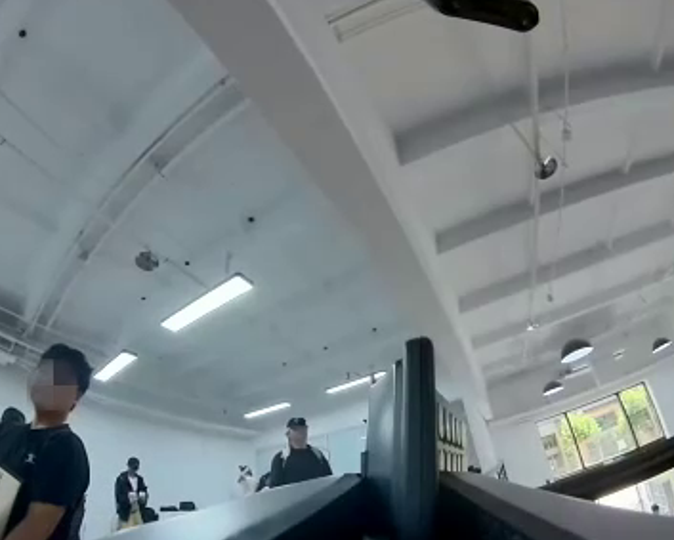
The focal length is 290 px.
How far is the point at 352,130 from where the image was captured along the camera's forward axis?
107.9 centimetres

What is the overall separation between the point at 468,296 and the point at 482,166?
2.479 metres

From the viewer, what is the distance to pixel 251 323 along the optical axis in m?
4.599

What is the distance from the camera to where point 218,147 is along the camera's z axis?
2.532 meters

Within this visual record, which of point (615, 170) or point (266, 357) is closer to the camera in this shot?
point (615, 170)

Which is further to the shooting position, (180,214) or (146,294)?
(146,294)

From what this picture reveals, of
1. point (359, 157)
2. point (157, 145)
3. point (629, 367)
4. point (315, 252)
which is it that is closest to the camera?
point (359, 157)

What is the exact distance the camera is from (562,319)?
4.735 meters

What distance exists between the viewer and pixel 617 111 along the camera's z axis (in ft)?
7.112

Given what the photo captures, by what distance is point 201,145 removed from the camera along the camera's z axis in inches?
97.91

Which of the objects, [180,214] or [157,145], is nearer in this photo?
[157,145]

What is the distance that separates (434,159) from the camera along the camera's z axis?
2.815 metres

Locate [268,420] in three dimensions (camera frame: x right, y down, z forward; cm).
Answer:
(-173.5, 344.6, 621.7)

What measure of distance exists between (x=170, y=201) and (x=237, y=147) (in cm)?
90.8

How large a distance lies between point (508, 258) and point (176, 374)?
656.5 centimetres

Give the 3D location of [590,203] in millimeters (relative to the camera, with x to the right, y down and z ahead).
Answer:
(3396, -1130, 3133)

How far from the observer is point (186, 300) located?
13.224ft

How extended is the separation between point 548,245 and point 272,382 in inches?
243.97

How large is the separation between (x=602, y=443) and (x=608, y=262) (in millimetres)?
4662

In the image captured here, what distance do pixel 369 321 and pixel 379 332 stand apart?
48.5 centimetres

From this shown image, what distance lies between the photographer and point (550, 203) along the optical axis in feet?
10.270

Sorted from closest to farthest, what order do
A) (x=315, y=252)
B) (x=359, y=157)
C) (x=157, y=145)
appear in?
(x=359, y=157) → (x=157, y=145) → (x=315, y=252)

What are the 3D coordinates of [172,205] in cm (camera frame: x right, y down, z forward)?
(-165.6, -69.7, 289.2)
